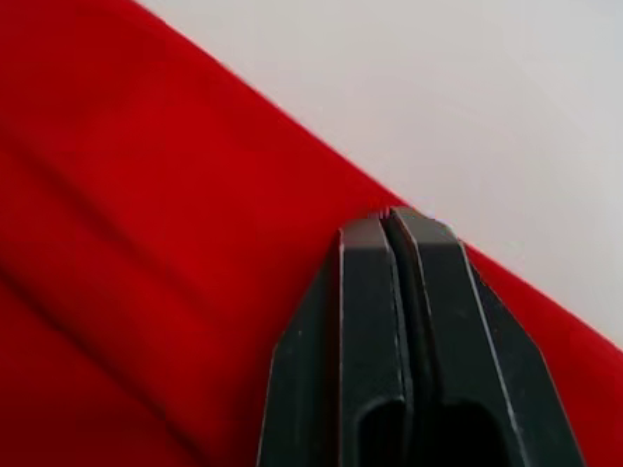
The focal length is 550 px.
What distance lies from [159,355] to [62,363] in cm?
1.4

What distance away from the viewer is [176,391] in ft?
0.27

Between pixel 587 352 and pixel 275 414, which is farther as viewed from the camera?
pixel 587 352

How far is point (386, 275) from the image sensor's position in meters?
0.07

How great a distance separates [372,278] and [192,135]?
0.174 feet

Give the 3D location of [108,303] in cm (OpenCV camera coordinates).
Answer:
(-3.1, 1.1, 8.6)

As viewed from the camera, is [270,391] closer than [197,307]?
Yes

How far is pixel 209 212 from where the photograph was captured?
0.10 meters

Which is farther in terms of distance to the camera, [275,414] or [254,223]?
[254,223]

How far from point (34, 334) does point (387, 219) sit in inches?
2.21

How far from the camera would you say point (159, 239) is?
0.09m

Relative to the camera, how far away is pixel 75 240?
0.294 ft

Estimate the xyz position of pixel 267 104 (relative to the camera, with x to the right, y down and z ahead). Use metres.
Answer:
(-0.009, -0.026, 0.112)

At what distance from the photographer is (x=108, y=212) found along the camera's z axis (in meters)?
0.09

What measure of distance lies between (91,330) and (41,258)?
0.01 meters

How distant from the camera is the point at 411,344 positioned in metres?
0.06

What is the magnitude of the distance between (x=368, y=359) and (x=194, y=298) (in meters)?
0.04

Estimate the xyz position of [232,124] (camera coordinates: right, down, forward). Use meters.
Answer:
(-0.015, -0.021, 0.108)

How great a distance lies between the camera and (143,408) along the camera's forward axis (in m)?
0.08

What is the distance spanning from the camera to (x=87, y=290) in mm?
86

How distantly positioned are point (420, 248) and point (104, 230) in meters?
0.05
